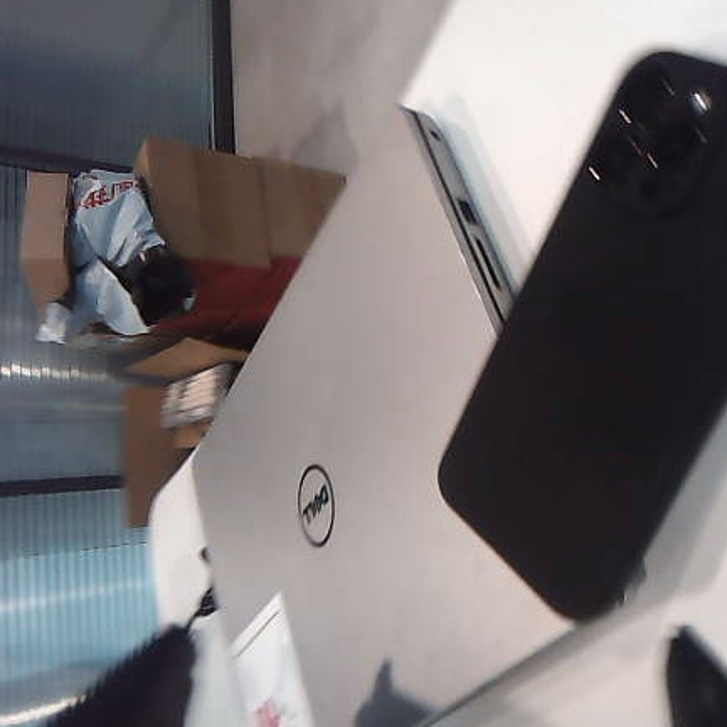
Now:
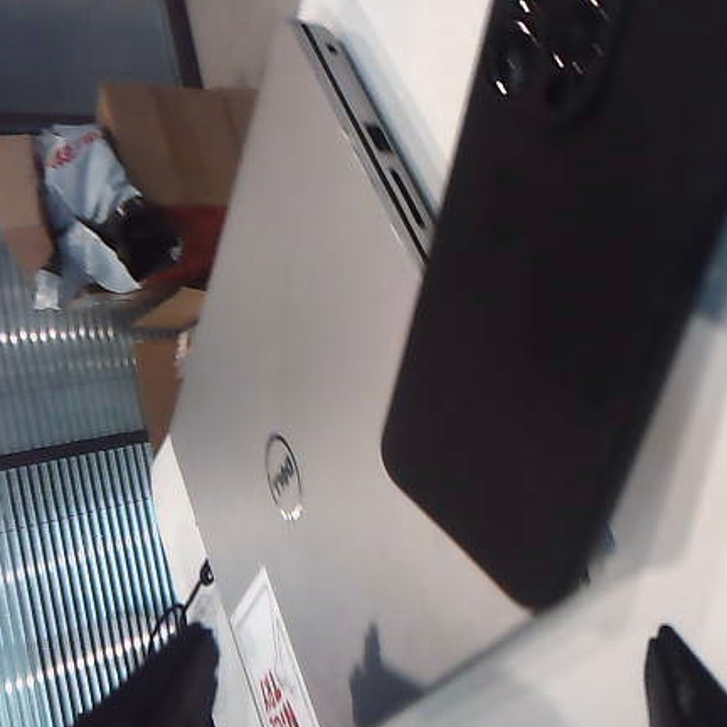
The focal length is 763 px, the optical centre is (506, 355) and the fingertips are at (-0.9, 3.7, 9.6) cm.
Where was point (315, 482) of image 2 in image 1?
[352, 510]
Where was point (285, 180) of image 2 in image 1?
[369, 237]
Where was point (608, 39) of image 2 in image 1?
[702, 157]
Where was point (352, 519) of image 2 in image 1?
[387, 545]
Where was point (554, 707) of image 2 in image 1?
out of view
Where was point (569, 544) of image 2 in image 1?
[614, 561]
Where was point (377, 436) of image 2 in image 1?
[434, 464]
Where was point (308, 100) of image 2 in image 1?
[410, 175]
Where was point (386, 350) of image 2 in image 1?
[451, 392]
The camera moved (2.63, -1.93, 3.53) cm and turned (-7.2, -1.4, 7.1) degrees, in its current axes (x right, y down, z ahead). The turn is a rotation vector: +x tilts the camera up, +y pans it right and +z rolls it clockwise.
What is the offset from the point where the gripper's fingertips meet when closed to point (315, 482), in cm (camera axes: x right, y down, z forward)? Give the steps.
Match in image 1: (352, 510)
Lens distortion: small
With the camera's turn undone = (352, 510) rotated by (7.2, 1.4, -7.1) degrees = (388, 428)
Disparity in x = 388 - 315 = 73 px
Pixels from centre = 388 - 506 = -118 px
Depth = (focal length × move right - pixels from centre × move ahead) / disparity = (763 × 2.63 - (-118) × 3.53) / 73 = (2006.69 - (-416.54)) / 73 = 2423.23 / 73 = 33.2 cm
Right of the camera = (x - centre x) × depth / focal length = (315 - 506) × 33.2 / 763 = -8.3 cm
Down from the camera = (y - centre y) × depth / focal length = (482 - 355) × 33.2 / 763 = 5.5 cm
From the fingertips = (right, down, depth) - fingertips = (-8.3, 5.5, 33.2) - (-0.9, 3.7, 9.6) = (-7.4, 1.8, 23.6) cm
Between the fingers? no
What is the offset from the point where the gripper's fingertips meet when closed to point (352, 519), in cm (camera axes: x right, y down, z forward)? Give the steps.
Match in image 1: (387, 545)
Lens distortion: small
With the camera's turn undone = (387, 545) rotated by (7.2, 1.4, -7.1) degrees = (426, 457)
Disparity in x = 426 - 352 = 74 px
Pixels from centre = 426 - 506 = -80 px
Depth = (focal length × move right - pixels from centre × move ahead) / disparity = (763 × 2.63 - (-80) × 3.53) / 74 = (2006.69 - (-282.4)) / 74 = 2289.09 / 74 = 30.9 cm
Right of the camera = (x - centre x) × depth / focal length = (352 - 506) × 30.9 / 763 = -6.2 cm
Down from the camera = (y - centre y) × depth / focal length = (519 - 355) × 30.9 / 763 = 6.6 cm
From the fingertips = (right, down, depth) - fingertips = (-6.2, 6.6, 30.9) - (-0.9, 3.7, 9.6) = (-5.3, 2.9, 21.3) cm
Between the fingers? no
